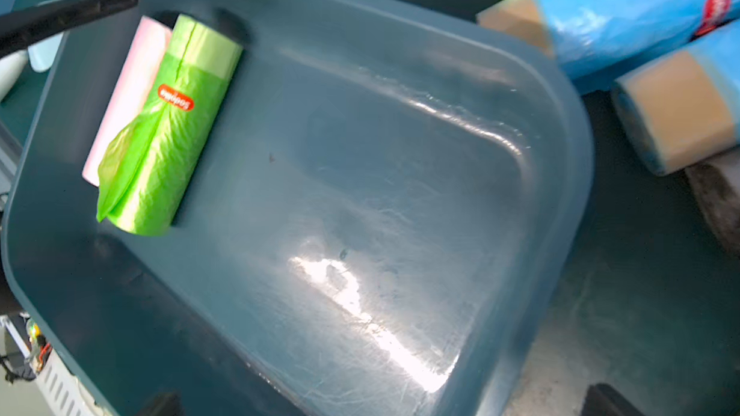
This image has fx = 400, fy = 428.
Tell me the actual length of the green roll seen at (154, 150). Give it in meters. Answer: 0.144 m
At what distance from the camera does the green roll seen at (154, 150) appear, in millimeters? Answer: 281 mm
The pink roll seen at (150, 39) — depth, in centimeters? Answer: 30.2 cm
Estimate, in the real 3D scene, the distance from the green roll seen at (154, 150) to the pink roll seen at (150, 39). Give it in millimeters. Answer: 83 mm
